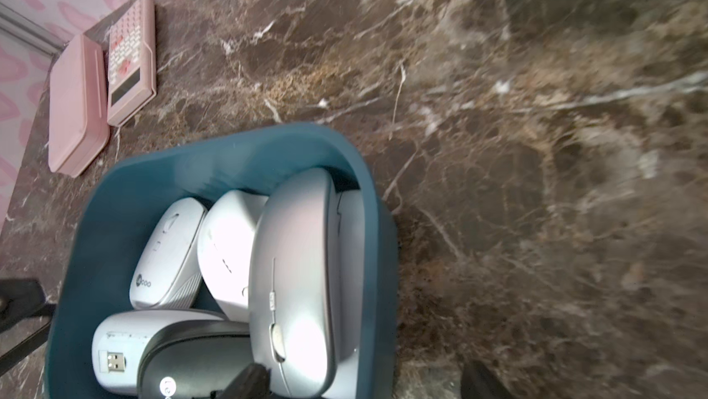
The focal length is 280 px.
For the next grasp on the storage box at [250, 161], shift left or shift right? left
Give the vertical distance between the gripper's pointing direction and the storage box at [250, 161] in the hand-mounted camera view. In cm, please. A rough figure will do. up by 4
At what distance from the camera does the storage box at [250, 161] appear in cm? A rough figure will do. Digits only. 17
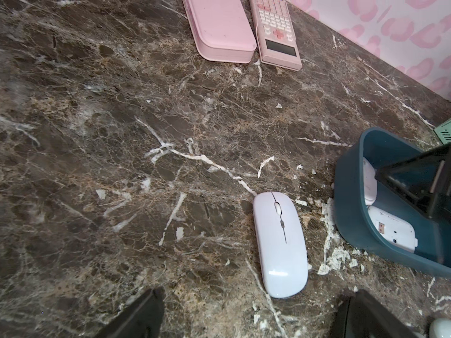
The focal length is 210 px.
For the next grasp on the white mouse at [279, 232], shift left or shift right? right
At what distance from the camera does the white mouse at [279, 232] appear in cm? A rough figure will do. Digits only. 23
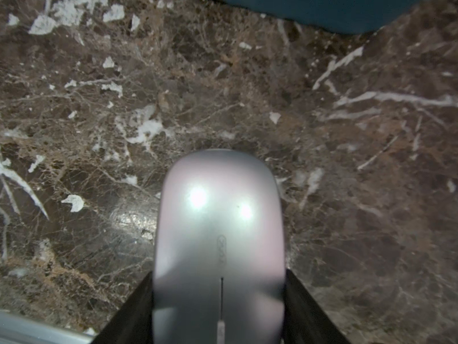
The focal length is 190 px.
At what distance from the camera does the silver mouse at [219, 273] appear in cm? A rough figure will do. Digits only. 8
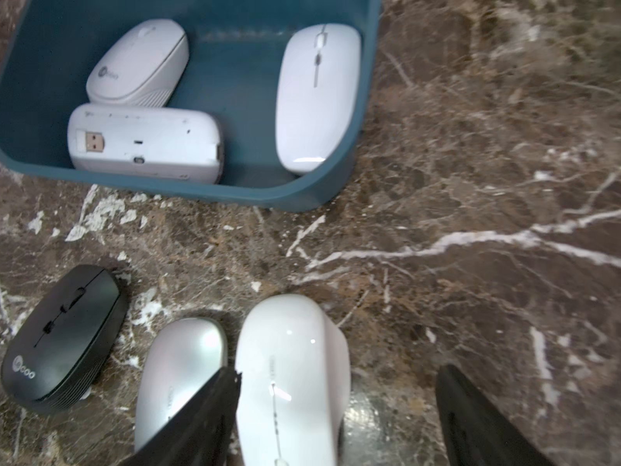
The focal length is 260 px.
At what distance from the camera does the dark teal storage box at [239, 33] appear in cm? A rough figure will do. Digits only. 22
